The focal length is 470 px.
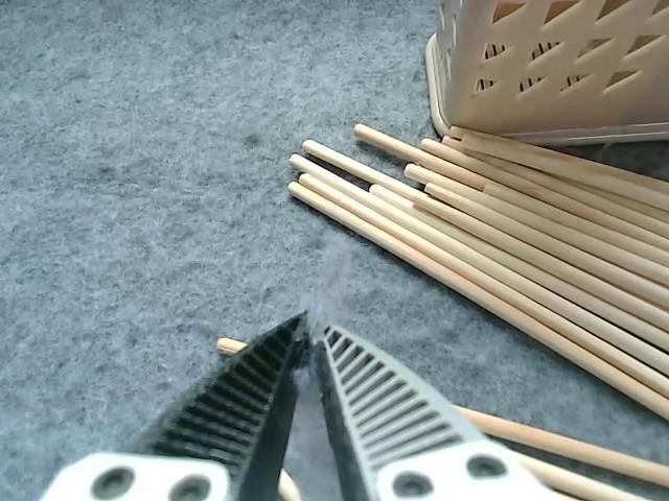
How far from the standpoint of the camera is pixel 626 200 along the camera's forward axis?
178 mm

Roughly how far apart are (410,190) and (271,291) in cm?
6.9

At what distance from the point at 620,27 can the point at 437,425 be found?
138 mm

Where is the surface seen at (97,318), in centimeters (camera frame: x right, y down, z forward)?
(-9.2, 2.6, 18.5)

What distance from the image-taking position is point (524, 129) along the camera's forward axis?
19.2 centimetres

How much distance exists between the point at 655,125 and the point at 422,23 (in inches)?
4.53

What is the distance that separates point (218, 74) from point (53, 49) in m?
0.097

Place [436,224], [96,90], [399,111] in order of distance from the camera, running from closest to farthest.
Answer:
[436,224]
[399,111]
[96,90]

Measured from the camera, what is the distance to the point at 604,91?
0.173 meters

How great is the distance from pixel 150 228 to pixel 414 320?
116mm

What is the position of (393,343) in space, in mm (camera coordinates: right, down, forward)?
(21, 33, 170)

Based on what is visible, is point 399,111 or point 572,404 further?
point 399,111

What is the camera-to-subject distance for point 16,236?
0.204m

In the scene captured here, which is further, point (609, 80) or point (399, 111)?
point (399, 111)

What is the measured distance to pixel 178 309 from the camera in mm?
183

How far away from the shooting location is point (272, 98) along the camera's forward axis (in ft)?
0.734

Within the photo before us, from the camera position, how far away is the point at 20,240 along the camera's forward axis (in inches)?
8.00

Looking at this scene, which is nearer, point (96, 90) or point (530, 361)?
point (530, 361)

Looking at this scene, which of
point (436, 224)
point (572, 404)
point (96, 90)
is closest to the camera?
point (572, 404)

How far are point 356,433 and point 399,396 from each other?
0.042 feet

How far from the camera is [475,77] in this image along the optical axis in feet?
0.559

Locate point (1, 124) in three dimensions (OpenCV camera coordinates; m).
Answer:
(-0.164, -0.063, 0.233)

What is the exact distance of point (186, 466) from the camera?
7.4 cm
